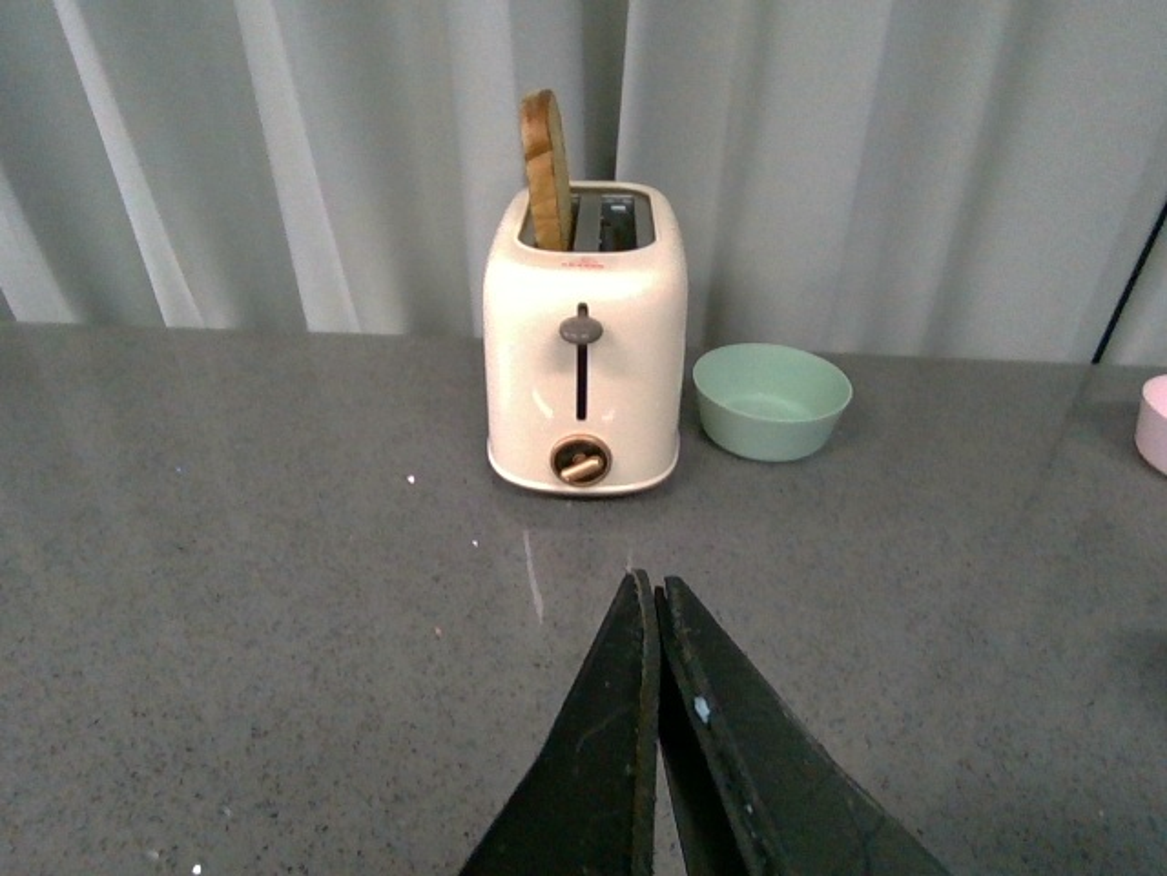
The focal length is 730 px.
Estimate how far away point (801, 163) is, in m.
0.610
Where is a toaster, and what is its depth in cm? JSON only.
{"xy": [586, 320], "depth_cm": 40.5}
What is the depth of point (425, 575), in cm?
44.3
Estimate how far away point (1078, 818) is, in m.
0.319
